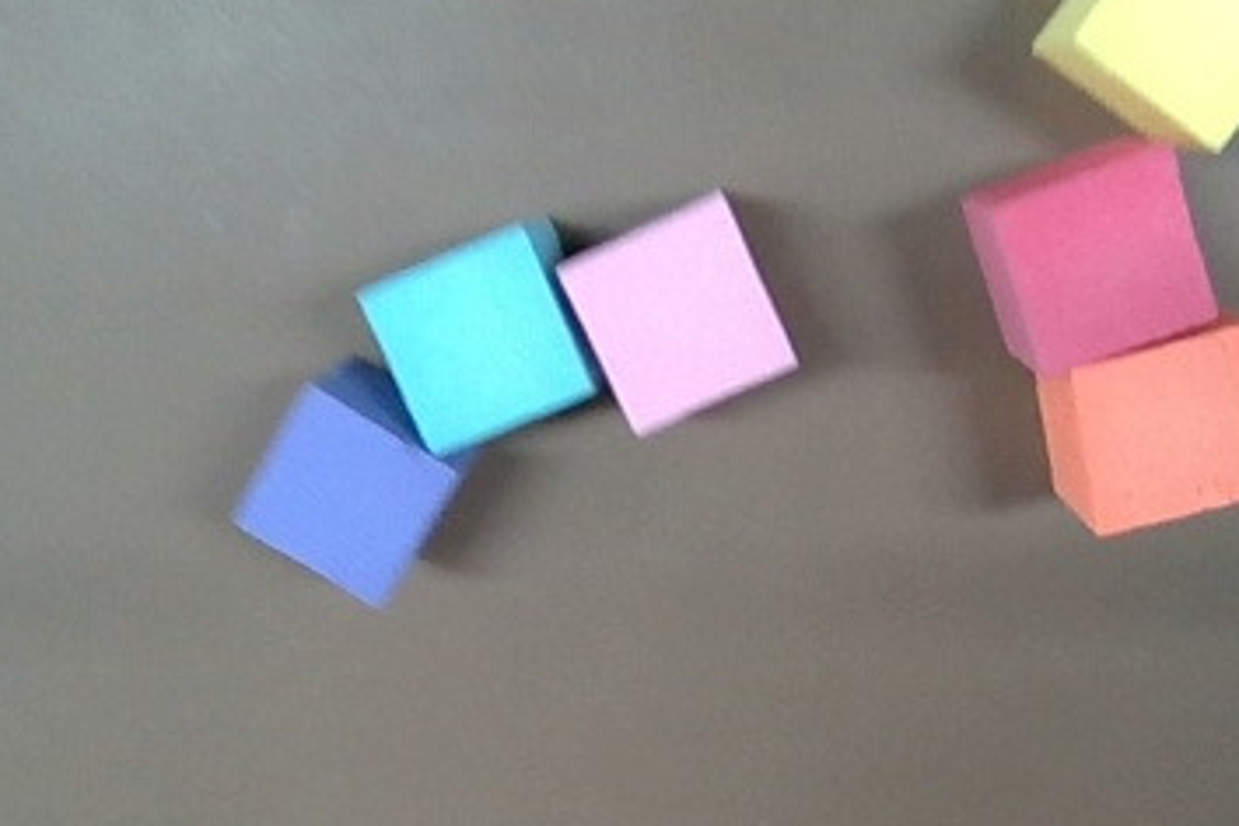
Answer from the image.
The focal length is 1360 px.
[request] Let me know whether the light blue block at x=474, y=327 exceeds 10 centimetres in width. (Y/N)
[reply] N
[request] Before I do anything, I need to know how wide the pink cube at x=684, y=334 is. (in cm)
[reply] 5.9
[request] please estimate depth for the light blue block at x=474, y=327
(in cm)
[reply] 44.9
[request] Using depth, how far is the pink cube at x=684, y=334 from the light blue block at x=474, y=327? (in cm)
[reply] 7.0
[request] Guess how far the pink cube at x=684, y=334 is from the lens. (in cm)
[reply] 44.5
